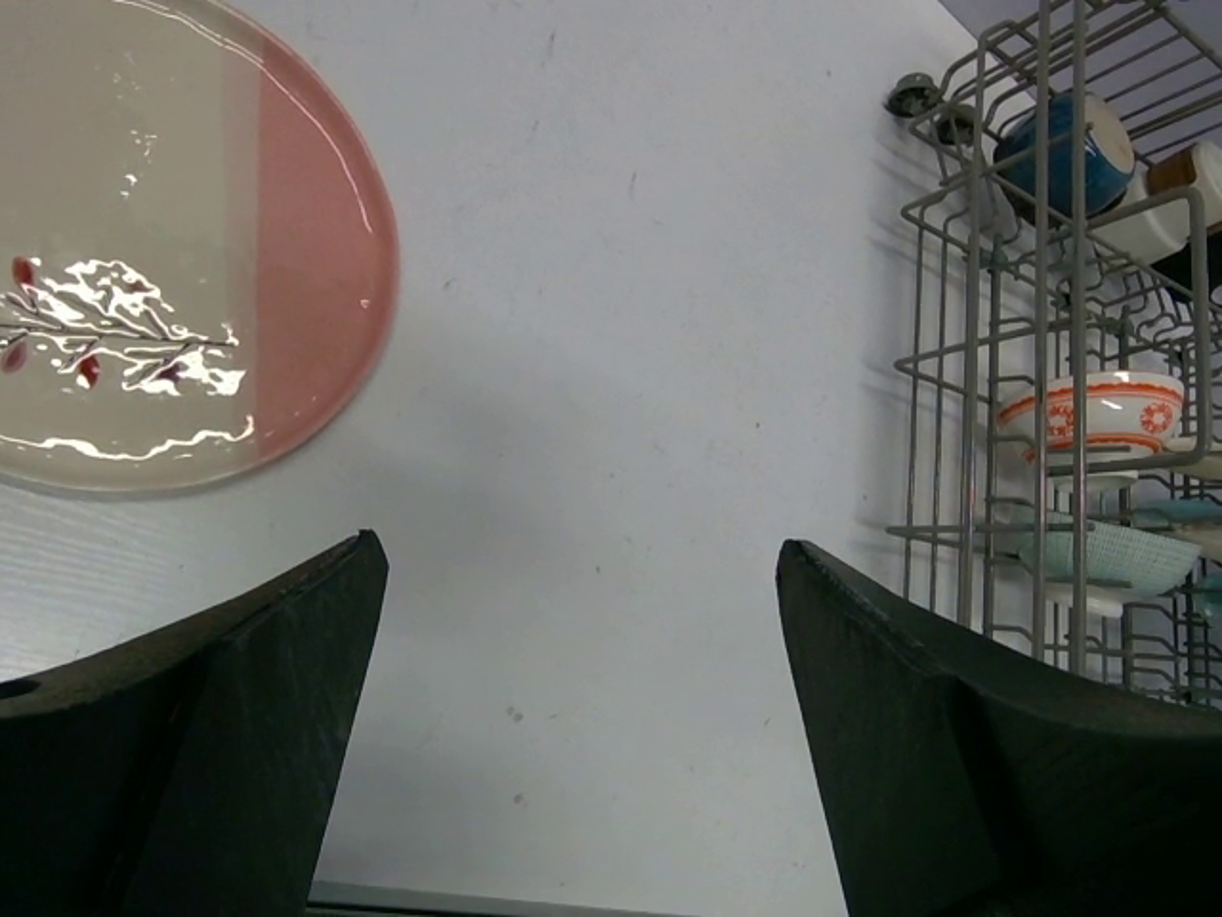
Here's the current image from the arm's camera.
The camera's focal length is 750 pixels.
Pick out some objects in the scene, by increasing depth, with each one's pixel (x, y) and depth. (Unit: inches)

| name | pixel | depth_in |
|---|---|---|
| pink ceramic plate | [199, 239] | 12.0 |
| light green bowl | [1142, 564] | 17.8 |
| white orange patterned bowl | [1129, 413] | 18.5 |
| blue mug | [1110, 153] | 19.8 |
| gray metal dish rack | [1009, 287] | 23.6 |

